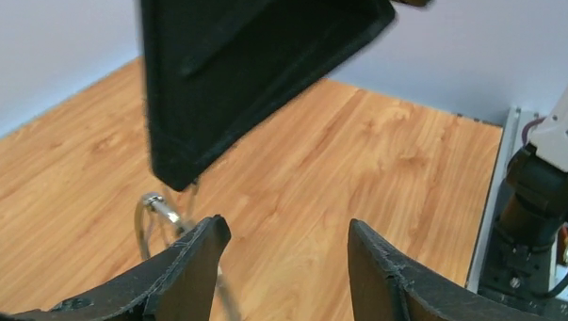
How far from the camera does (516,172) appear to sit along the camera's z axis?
432 millimetres

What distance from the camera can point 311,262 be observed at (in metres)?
0.481

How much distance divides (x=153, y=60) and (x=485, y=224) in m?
0.525

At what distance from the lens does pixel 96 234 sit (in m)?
0.506

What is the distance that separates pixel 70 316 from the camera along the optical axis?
6.3cm

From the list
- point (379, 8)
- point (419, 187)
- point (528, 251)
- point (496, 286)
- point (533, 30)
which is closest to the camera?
point (379, 8)

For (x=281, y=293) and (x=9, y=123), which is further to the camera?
(x=9, y=123)

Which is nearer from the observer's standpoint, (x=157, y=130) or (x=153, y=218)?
(x=157, y=130)

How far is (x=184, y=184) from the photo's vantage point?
4.76 inches

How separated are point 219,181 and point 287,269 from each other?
177mm

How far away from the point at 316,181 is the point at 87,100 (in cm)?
44.7

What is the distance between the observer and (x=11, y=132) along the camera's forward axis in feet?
2.179

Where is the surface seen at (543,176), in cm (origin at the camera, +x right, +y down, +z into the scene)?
(26.5, 1.6, 41.0)

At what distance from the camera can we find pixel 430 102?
79.8cm

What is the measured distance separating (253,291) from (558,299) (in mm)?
337

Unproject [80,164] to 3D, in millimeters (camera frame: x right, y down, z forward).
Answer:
(-302, 6, 604)

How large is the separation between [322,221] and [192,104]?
43.4cm

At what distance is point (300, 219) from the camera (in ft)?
1.743

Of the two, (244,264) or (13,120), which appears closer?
(244,264)

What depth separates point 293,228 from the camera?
0.520 meters

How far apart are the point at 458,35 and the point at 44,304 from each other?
722 millimetres

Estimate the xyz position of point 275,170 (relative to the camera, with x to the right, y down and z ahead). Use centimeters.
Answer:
(-1.2, 1.6, 60.1)

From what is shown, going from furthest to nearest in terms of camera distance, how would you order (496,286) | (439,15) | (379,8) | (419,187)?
(439,15) > (419,187) > (496,286) > (379,8)
